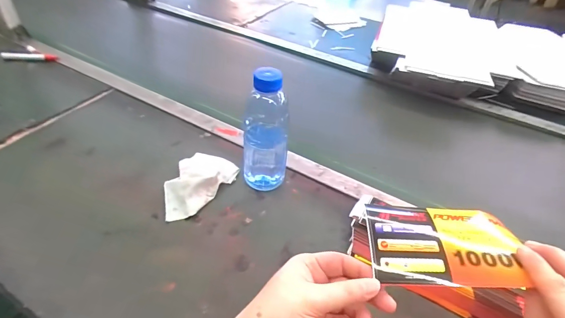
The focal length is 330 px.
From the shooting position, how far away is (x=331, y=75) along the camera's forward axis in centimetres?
88.8

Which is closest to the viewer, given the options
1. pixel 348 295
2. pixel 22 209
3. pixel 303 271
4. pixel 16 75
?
pixel 348 295

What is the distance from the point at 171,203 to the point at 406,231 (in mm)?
373

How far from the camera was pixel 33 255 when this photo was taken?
0.507 metres

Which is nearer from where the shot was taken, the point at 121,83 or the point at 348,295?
the point at 348,295

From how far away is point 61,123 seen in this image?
2.098 ft

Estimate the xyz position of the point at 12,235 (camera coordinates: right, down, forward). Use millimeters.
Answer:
(-412, 117, 503)

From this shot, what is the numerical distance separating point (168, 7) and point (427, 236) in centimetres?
110.0

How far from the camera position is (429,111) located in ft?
2.652

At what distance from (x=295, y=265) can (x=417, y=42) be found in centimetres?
79.2

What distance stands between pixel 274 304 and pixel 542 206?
0.696m

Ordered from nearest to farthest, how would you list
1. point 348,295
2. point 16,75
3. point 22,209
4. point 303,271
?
1. point 348,295
2. point 303,271
3. point 22,209
4. point 16,75

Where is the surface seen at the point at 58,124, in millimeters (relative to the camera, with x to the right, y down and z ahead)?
(-432, -67, 637)

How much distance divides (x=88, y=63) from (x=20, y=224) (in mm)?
472

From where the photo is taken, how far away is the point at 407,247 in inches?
11.44

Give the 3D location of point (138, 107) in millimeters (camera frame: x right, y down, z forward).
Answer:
(-308, -111, 707)

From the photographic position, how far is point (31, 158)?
22.10 inches

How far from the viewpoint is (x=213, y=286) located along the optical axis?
17.57 inches

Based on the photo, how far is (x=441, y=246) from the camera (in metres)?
0.289

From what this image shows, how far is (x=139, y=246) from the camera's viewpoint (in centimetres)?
47.8

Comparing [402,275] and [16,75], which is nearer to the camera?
[402,275]

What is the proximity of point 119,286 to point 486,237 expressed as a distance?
17.30 inches

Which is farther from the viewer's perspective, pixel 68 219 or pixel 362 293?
pixel 68 219
